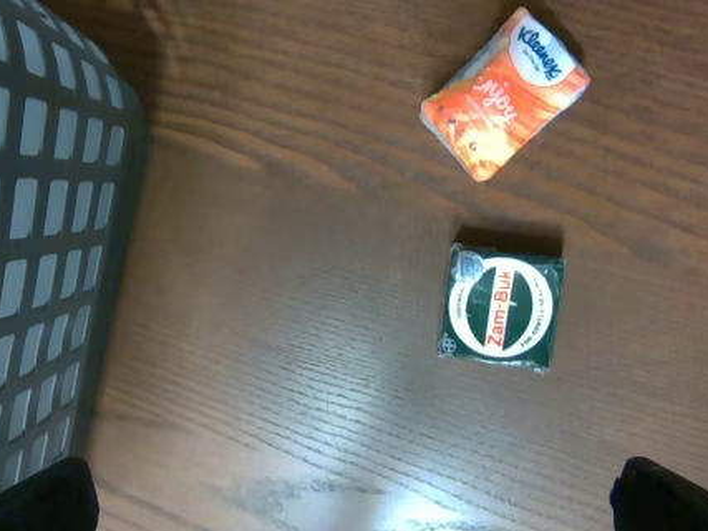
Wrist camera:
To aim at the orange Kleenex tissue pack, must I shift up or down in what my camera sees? up
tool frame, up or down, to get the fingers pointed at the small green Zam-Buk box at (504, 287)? down
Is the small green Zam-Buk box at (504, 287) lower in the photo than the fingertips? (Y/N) N.
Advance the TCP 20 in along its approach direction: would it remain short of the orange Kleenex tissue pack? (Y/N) N.
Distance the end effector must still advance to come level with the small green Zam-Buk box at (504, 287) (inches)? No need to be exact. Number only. 8
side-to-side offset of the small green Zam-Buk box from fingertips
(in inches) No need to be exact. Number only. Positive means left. -3
